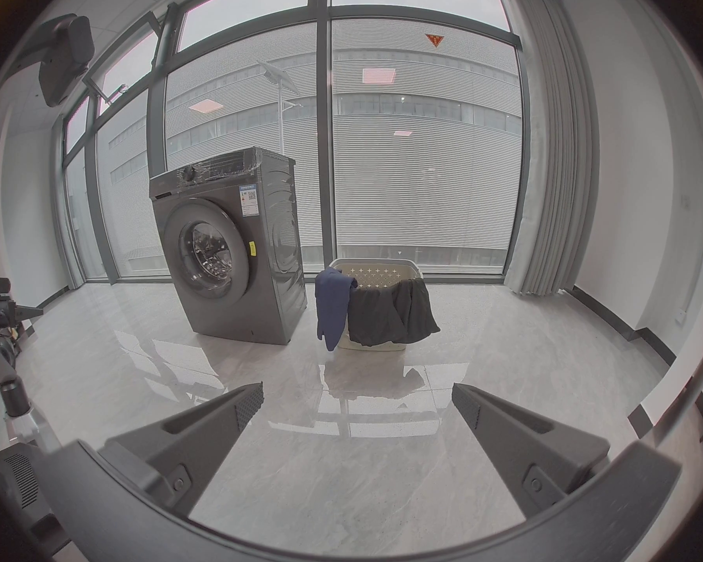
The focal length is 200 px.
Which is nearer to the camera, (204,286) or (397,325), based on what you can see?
(397,325)

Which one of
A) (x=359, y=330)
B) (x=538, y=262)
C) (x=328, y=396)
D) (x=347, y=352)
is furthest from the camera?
(x=538, y=262)

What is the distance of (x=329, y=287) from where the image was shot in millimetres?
717

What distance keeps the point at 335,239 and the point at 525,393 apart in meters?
1.409

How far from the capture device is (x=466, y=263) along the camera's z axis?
4.966 ft

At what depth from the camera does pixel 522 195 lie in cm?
120.3

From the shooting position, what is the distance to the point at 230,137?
1.167 meters

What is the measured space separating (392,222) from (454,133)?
78.6 cm

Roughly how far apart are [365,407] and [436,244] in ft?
4.100

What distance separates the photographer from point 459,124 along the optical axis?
108.9 cm

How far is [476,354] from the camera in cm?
81.1

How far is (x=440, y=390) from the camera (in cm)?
66.6

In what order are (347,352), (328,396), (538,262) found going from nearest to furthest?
(328,396) → (347,352) → (538,262)

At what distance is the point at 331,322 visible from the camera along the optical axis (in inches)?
29.02

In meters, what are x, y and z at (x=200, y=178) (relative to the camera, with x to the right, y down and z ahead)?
(-0.554, -0.379, 0.594)

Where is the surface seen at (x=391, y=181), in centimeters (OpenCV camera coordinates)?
(27.3, -68.3, 129.8)

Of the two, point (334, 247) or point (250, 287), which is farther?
point (334, 247)

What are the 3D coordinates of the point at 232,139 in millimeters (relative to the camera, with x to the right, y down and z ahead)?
(-871, -1036, 1173)

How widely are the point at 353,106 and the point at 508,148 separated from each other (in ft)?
3.822

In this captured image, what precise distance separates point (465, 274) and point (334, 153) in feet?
4.420

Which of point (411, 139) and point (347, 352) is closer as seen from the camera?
point (347, 352)

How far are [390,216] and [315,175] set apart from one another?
589mm

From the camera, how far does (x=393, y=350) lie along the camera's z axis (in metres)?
0.875
